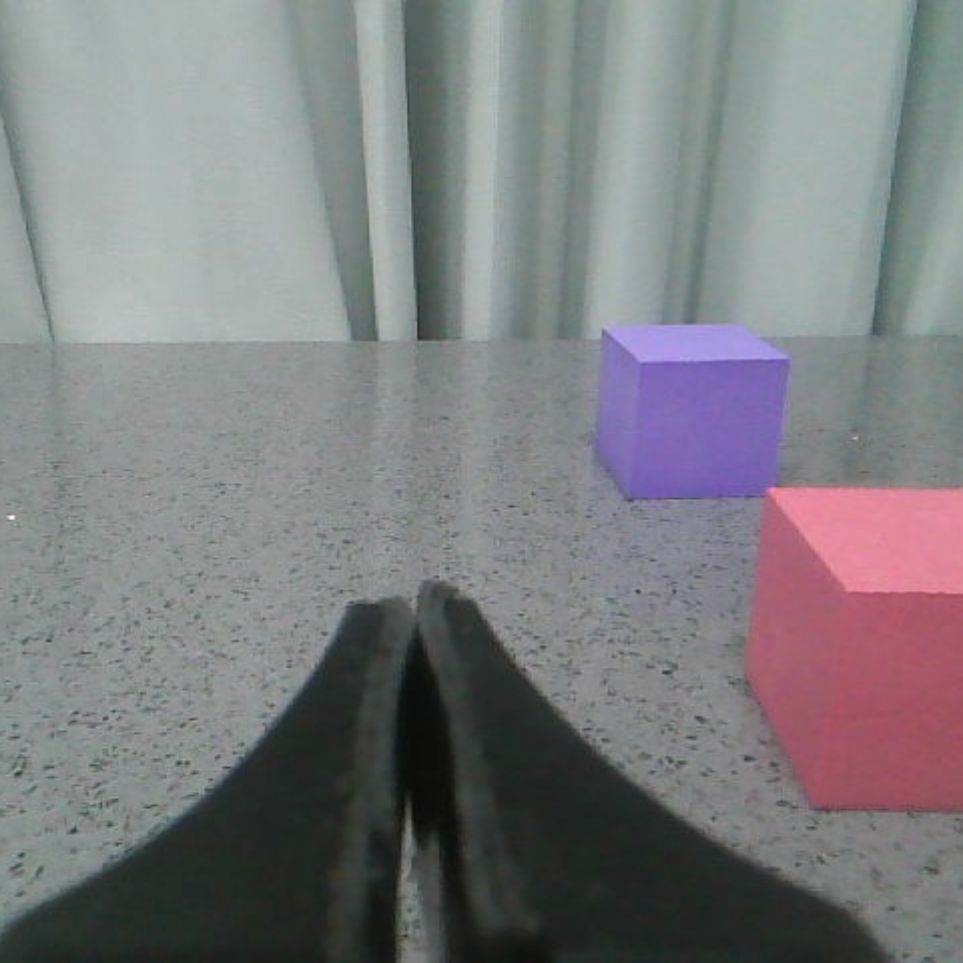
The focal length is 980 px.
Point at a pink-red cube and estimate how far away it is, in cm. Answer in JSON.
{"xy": [903, 643], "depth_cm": 21.9}
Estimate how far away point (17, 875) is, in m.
0.217
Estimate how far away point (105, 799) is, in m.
0.239
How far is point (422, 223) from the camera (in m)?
0.667
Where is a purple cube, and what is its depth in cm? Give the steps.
Pixel: (689, 408)
Opposite edges: (598, 412), (785, 412)
Size in the image = 785 - 598 = 187 px
Real size ≈ 7.9 cm
Depth = focal length × real size / size in the image = 980 × 7.9 / 187 = 41.4 cm
